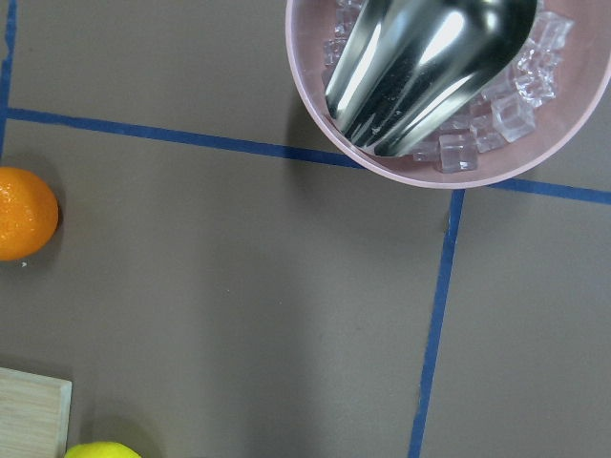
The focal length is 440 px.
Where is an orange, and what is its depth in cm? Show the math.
Position in the image: (29, 202)
Edges: (29, 172), (29, 254)
Apparent size = 254 − 172 = 82 px
Actual size ≈ 6.9 cm
Depth = focal length × actual size ÷ apparent size = 440 × 6.9 ÷ 82 = 37.0 cm
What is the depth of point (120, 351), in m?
0.40
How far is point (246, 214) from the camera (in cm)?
38.2
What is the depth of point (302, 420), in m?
0.39
